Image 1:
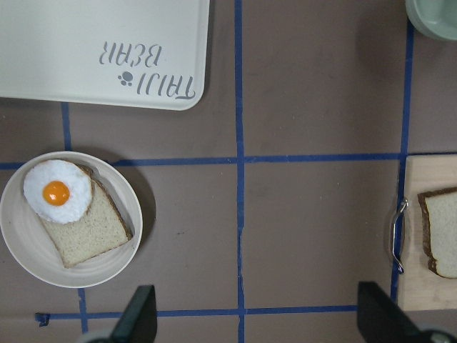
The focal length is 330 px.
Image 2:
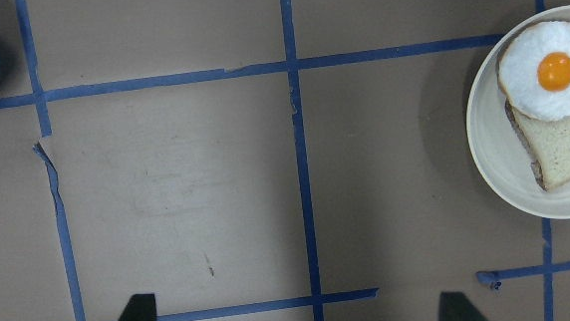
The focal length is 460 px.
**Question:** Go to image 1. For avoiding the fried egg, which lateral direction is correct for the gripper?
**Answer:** right

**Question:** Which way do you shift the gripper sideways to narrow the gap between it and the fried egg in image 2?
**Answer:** right

